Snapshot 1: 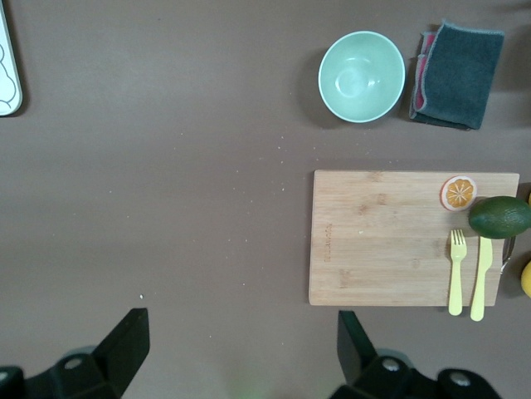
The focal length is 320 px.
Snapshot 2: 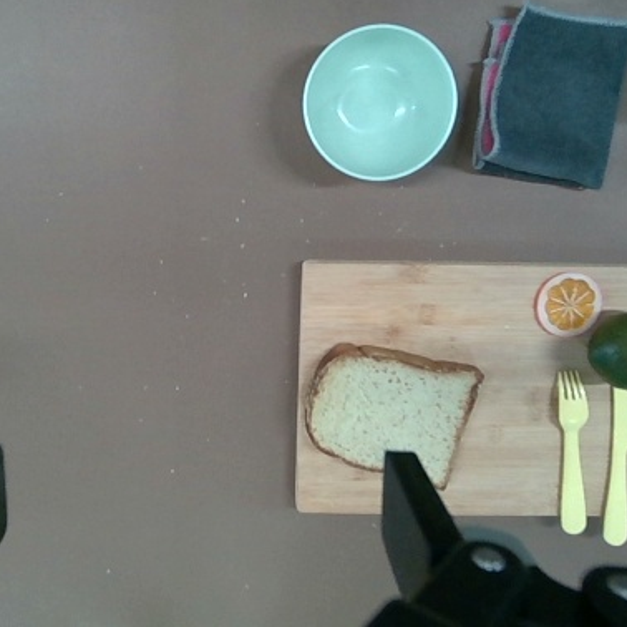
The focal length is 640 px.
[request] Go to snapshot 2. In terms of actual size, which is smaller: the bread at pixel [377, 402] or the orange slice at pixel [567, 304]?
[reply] the orange slice
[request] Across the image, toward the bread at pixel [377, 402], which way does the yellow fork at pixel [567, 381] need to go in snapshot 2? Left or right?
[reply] left
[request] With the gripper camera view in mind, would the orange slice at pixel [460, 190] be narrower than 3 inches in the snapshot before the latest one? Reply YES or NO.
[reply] YES
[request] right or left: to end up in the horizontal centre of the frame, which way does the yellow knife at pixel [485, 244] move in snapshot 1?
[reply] left
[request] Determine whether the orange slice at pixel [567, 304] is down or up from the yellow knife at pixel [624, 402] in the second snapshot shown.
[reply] up
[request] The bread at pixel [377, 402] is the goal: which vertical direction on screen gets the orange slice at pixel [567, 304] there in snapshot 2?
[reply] down
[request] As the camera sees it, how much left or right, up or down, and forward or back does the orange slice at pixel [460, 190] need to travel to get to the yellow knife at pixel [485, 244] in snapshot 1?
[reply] right 2.2 inches, down 3.5 inches and forward 0.9 inches
